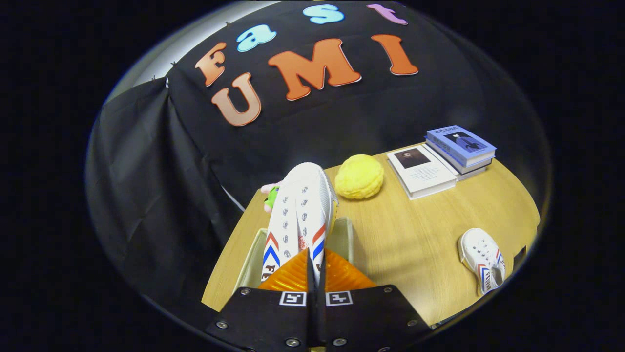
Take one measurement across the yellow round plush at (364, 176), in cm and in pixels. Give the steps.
True size: about 13.9 cm
Edges: (336, 176), (383, 176)
Size in the image = 383 - 336 = 47 px
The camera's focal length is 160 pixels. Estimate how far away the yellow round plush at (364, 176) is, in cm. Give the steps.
Depth = focal length * true size / size in the image = 160 * 13.9 / 47 = 47.3 cm
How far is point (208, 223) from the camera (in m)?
0.817
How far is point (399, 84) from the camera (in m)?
0.511
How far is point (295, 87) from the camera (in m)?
0.595
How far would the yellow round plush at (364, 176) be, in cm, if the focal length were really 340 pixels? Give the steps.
Depth = focal length * true size / size in the image = 340 * 13.9 / 47 = 100.6 cm
